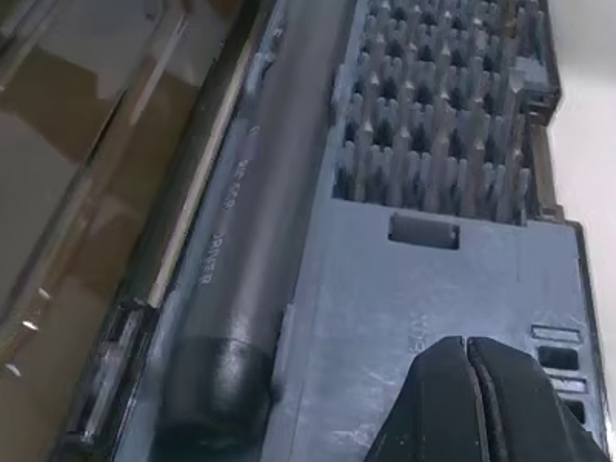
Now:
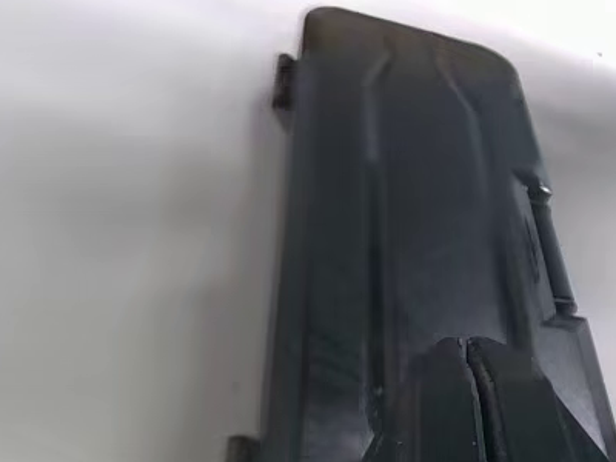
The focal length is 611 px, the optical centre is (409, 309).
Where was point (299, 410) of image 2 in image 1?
moved
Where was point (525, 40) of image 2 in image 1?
out of view
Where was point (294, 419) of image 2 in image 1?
moved
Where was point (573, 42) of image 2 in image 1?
out of view
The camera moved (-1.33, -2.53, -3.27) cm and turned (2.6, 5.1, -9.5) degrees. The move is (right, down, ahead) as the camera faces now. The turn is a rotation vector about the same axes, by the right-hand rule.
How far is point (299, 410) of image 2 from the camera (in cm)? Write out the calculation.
Match in image 1: it moved, so can't triangulate
Estimated depth ≈ 10.7 cm
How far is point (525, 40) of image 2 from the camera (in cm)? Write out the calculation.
Match in image 1: out of view, so can't triangulate
Estimated depth ≈ 26.5 cm
